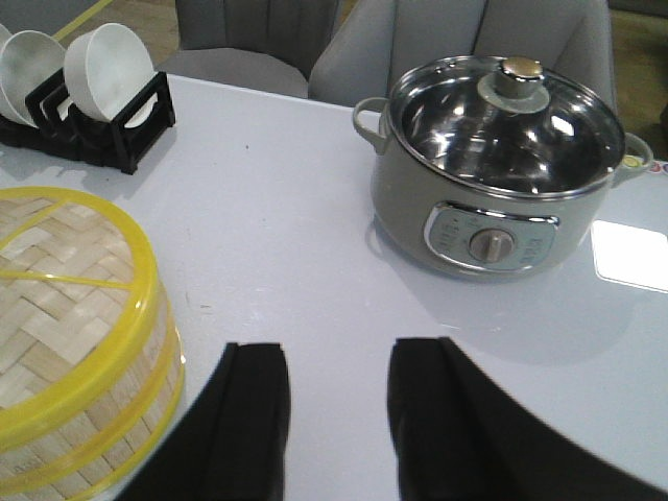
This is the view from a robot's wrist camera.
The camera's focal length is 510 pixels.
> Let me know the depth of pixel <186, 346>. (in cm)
roughly 49.1 cm
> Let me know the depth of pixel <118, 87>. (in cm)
roughly 64.9 cm
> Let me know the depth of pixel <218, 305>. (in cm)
roughly 52.4 cm
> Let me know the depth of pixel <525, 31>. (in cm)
roughly 80.1 cm
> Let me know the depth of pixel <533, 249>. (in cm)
roughly 49.0 cm
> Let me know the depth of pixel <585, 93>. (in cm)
roughly 55.2 cm
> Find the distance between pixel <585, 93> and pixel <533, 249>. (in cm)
roughly 19.4 cm
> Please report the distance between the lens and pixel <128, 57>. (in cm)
roughly 64.3 cm
